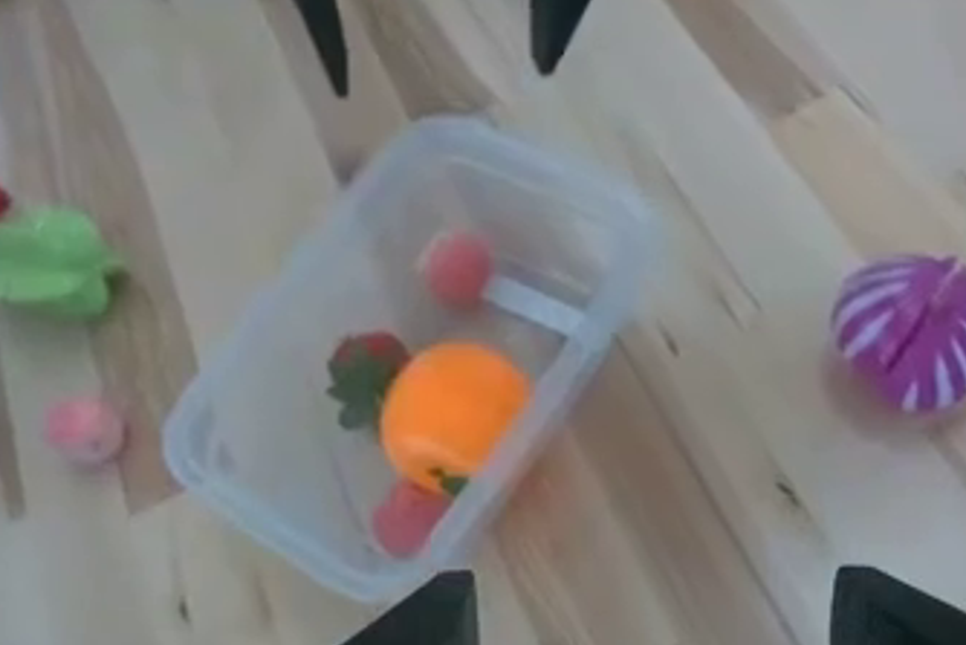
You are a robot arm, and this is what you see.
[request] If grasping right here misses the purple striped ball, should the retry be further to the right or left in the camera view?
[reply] Right
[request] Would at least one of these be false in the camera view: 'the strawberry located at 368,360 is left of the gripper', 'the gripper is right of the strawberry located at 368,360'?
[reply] No
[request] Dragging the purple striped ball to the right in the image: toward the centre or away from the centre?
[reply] Away from the centre
